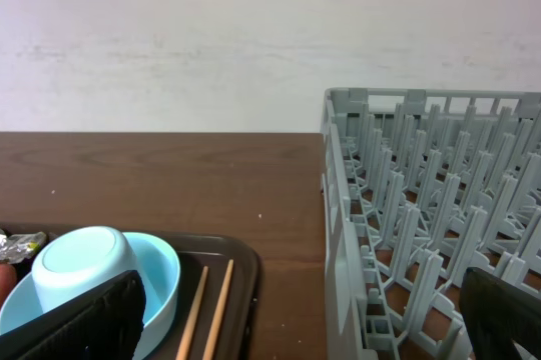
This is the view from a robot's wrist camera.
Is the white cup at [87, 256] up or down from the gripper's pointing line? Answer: down
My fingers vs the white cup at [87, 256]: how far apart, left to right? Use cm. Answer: 13.8 left
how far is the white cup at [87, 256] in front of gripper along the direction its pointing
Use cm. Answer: 10.0
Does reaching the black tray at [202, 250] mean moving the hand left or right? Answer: left
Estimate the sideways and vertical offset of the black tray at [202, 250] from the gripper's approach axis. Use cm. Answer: 9.7 left, 13.9 down
